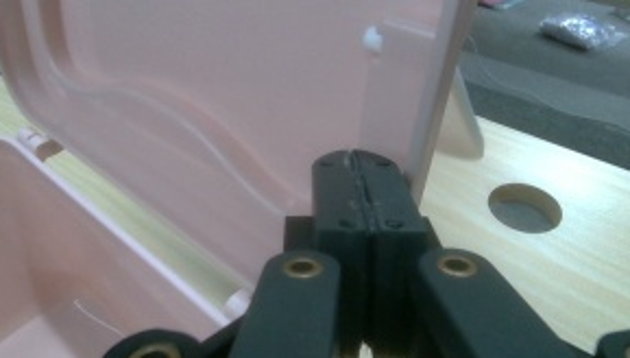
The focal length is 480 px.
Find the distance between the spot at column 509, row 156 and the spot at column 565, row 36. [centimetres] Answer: 169.0cm
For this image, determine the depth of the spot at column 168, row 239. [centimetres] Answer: 34.2cm
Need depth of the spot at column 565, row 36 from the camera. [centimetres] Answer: 178.2cm
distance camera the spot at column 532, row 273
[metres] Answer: 0.302m
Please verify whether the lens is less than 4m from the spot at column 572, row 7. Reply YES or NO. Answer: YES
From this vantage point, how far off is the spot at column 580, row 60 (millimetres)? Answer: 1676mm
